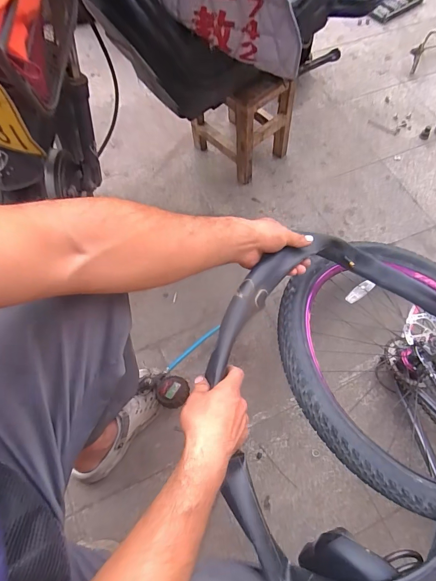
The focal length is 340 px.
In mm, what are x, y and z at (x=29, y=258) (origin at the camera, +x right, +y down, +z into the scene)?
(-158, -21, 310)

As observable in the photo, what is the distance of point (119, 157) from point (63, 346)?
99.5cm

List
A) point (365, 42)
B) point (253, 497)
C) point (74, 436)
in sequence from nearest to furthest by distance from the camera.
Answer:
point (253, 497)
point (74, 436)
point (365, 42)

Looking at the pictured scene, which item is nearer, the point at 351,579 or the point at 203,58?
the point at 351,579

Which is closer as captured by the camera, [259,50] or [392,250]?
[259,50]

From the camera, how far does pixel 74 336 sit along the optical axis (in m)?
0.424

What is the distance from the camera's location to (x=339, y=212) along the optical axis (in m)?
1.070

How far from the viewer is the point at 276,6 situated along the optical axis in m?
0.669

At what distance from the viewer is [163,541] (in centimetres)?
29.1

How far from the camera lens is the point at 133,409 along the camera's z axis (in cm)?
73.1

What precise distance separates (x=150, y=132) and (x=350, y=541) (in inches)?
52.55

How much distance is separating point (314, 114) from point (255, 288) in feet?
3.417

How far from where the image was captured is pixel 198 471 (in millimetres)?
329

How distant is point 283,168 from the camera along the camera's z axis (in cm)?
118.5

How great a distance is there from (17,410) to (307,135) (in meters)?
1.218

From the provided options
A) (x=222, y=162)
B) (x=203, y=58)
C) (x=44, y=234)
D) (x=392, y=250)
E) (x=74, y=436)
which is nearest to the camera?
(x=44, y=234)

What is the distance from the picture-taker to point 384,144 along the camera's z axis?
120.4 centimetres

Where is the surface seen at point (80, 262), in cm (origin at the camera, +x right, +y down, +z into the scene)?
(-13.4, -2.1, 35.7)

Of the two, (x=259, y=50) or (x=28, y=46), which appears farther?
(x=259, y=50)

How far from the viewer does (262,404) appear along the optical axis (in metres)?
0.782

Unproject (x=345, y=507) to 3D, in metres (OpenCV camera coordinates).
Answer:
(0.282, 0.481, 0.648)

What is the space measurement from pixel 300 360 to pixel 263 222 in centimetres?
24.1

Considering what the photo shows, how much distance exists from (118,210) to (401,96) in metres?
1.369
